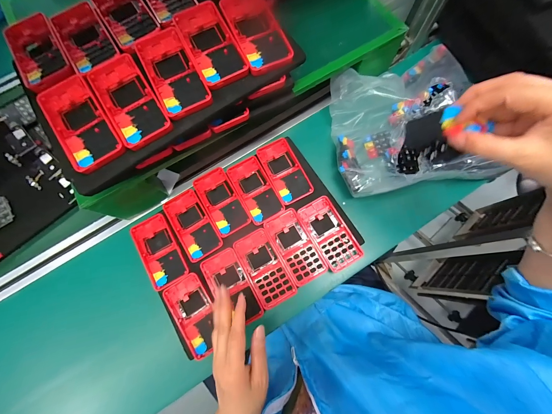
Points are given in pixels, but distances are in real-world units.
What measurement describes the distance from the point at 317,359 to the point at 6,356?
2.650 ft

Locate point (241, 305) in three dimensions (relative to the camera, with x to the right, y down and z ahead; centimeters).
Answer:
(-4.3, 12.2, 29.4)

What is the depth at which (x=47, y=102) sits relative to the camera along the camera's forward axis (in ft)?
1.002

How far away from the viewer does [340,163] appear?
1.372 feet

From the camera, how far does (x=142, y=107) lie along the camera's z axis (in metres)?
0.302

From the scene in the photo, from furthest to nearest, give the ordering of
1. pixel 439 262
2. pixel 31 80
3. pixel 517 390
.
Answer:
1. pixel 439 262
2. pixel 31 80
3. pixel 517 390

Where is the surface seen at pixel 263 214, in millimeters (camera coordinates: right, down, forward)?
(-23, 14, 424)

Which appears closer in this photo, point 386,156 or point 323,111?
point 386,156

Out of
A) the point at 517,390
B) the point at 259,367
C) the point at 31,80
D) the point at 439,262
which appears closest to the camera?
the point at 517,390

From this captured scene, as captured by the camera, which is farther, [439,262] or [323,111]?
[439,262]

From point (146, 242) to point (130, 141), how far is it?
0.661 feet

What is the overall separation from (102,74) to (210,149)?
20.7 centimetres

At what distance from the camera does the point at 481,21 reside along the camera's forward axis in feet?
1.453

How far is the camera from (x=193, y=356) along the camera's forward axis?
0.366 m

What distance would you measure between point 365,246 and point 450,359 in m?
0.226

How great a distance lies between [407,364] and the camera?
28.3 cm

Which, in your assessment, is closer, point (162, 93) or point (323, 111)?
point (162, 93)

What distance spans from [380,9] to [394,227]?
0.402 meters

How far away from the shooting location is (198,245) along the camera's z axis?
16.29 inches

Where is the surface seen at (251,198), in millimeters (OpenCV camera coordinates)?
(-44, -15, 427)

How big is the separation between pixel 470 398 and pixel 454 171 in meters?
0.318

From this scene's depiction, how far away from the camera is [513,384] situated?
199mm

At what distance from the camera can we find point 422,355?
279 millimetres
